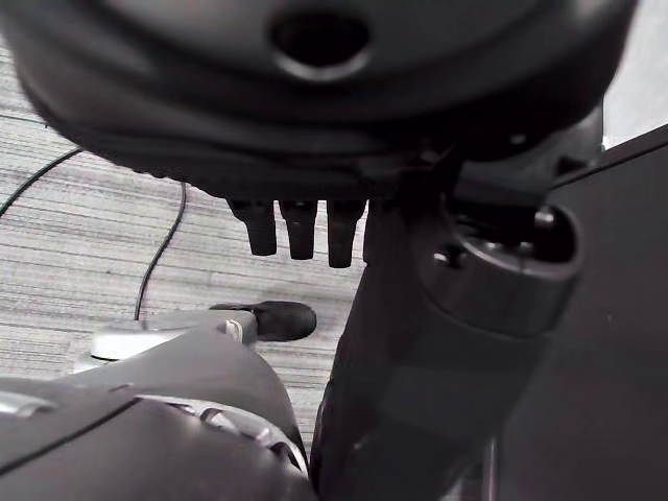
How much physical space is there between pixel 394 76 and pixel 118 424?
9.3cm

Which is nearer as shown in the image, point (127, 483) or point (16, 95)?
point (127, 483)

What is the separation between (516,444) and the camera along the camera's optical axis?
1.111 feet

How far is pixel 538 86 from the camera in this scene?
0.042 m

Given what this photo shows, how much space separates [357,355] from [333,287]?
0.520m

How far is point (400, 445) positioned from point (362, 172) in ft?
0.211

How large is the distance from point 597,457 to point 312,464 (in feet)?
0.944

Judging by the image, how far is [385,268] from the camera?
0.069m

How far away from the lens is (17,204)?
510 millimetres

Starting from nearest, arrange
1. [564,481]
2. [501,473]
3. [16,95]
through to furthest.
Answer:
[564,481] < [501,473] < [16,95]

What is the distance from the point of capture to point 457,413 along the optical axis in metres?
0.068

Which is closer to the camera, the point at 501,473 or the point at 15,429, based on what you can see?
the point at 15,429

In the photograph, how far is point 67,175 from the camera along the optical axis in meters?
0.532

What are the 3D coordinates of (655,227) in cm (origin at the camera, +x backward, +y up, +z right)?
(-24.0, 2.7, 24.9)

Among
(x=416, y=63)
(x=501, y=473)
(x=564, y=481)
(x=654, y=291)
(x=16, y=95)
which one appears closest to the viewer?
(x=416, y=63)

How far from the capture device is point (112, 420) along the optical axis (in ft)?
0.245

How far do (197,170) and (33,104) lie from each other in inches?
1.22

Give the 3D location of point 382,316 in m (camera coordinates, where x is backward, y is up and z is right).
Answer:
(-0.069, -0.012, 0.011)

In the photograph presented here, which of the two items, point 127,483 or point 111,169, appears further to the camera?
point 111,169

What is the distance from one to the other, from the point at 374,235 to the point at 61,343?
2.100 ft

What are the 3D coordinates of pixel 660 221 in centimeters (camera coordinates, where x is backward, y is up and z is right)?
(-23.8, 3.0, 25.0)

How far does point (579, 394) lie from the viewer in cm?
28.0

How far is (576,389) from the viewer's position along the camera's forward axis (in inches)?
11.13
